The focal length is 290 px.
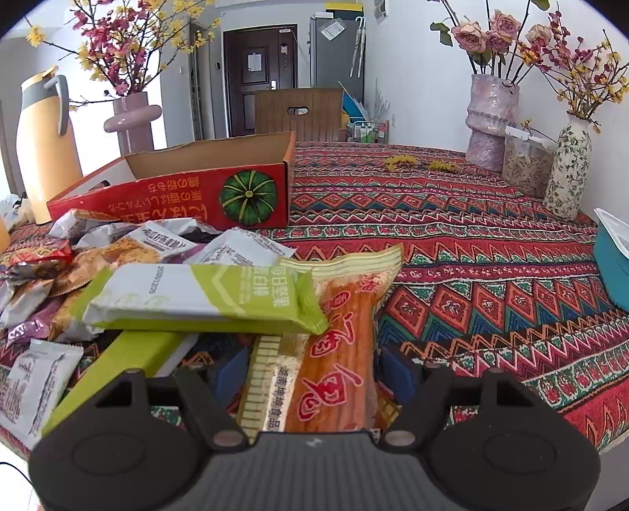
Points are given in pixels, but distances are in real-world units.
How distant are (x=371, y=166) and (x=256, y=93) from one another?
96.2cm

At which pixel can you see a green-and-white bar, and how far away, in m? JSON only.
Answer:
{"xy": [205, 295], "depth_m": 0.156}

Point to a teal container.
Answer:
(613, 256)

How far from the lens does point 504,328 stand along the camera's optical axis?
0.18 meters

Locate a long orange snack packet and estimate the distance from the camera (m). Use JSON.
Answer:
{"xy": [338, 346], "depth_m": 0.132}

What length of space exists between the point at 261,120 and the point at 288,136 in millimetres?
890

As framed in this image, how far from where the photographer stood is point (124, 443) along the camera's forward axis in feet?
0.15

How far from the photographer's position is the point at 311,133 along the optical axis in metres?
1.18

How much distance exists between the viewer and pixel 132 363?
13.5 cm

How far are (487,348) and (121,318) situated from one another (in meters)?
0.23

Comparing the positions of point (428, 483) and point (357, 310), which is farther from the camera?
point (357, 310)

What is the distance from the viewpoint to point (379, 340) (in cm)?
17.9

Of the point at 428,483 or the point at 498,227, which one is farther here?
the point at 498,227

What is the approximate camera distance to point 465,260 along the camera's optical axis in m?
0.25

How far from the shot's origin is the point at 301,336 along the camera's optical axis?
0.15 meters

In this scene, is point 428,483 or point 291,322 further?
point 291,322

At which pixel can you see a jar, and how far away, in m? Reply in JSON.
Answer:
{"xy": [527, 161], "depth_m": 0.420}

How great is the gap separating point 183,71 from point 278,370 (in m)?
3.77

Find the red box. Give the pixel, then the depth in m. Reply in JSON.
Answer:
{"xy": [177, 193], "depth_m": 0.265}

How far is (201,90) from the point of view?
10.119 ft

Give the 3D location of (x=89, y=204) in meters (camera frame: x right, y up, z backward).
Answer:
(-0.265, 0.093, -0.259)

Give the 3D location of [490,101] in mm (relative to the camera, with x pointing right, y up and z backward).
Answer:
(403, 419, -484)
